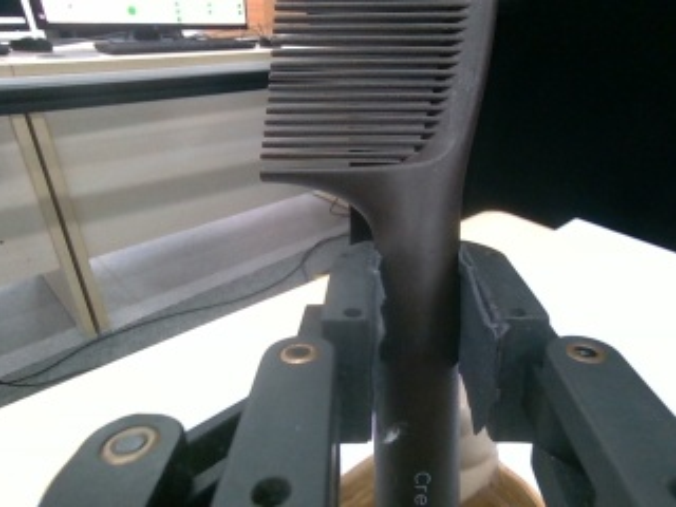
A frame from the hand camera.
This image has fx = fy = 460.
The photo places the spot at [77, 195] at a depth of 116.8 centimeters.
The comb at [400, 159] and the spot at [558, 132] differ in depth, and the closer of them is the comb at [400, 159].
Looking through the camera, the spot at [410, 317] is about 9.2 centimeters away.
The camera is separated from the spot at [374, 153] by 8.7 centimeters.
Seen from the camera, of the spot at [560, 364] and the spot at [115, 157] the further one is the spot at [115, 157].
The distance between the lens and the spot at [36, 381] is 119.1 centimeters.
